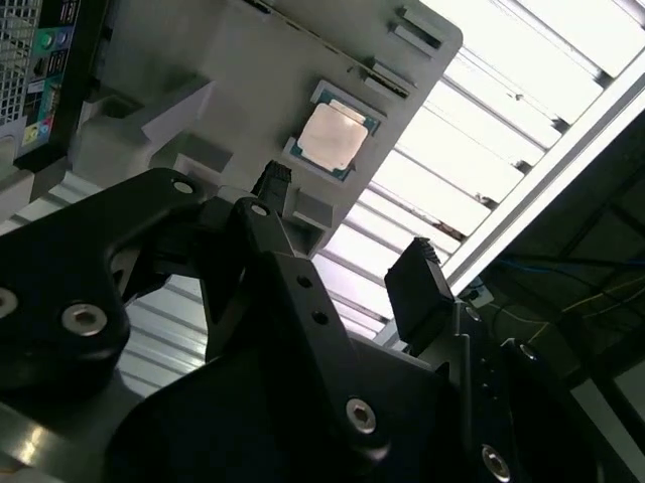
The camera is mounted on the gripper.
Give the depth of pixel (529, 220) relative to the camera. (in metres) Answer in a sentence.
The distance between the lens and pixel (529, 220) is 0.346 m.
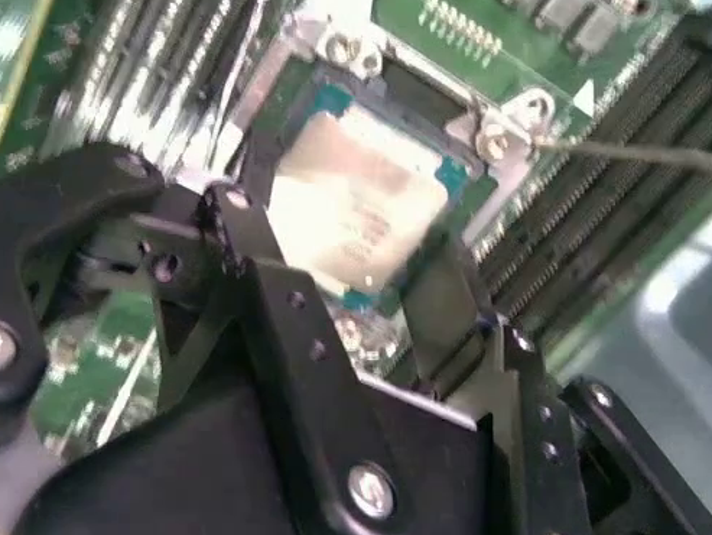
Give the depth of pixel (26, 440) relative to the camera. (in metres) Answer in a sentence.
The distance between the lens and pixel (26, 440) is 0.063 m.
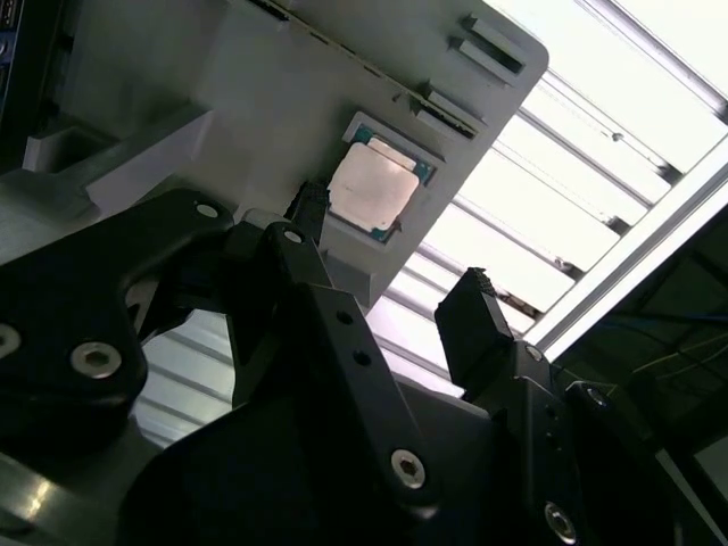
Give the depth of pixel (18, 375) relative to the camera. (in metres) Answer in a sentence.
The distance between the lens and pixel (18, 375) is 0.055 m.
